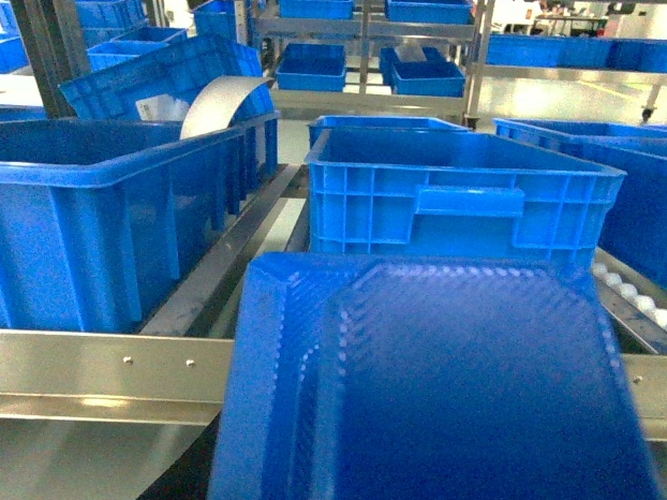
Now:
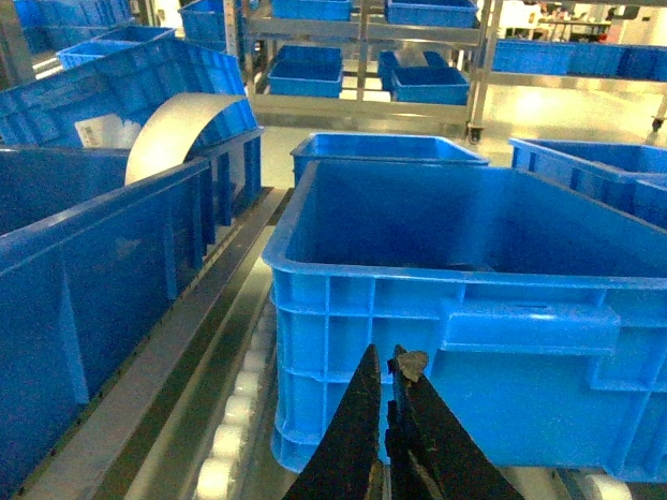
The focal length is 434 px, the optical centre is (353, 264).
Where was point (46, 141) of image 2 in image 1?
[114, 116]
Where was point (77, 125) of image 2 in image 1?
[138, 103]
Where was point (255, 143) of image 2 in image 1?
[273, 124]
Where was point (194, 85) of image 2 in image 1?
[229, 71]
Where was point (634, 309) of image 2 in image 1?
[535, 190]
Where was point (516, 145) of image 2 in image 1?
[498, 123]
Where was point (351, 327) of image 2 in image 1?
[359, 206]
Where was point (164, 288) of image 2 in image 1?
[216, 221]
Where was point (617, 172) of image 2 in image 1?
[570, 135]
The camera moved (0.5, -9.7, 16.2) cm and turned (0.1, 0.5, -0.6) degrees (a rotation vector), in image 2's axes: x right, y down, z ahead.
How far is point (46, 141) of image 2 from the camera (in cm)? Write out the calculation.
Same point in image 1: (114, 116)
Lens distortion: small
With the camera's turn undone = (114, 116) rotated by (-0.1, -0.5, 0.6) degrees = (111, 114)
Disparity in x = 111 − 46 = 65 px
Pixels from centre = 111 − 353 = -242 px
Depth = (focal length × move right − pixels from centre × move ahead) ÷ disparity = (434 × 0.5 − (-242) × 16.2) ÷ 65 = (217 − (-3920.4)) ÷ 65 = 4137.4 ÷ 65 = 63.7 cm
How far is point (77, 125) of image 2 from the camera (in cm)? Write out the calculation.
Same point in image 1: (138, 103)
Lens distortion: small
With the camera's turn undone = (138, 103) rotated by (-0.1, -0.5, 0.6) degrees = (135, 101)
Disparity in x = 135 − 77 = 58 px
Pixels from centre = 135 − 353 = -218 px
Depth = (focal length × move right − pixels from centre × move ahead) ÷ disparity = (434 × 0.5 − (-218) × 16.2) ÷ 58 = (217 − (-3531.6)) ÷ 58 = 3748.6 ÷ 58 = 64.6 cm
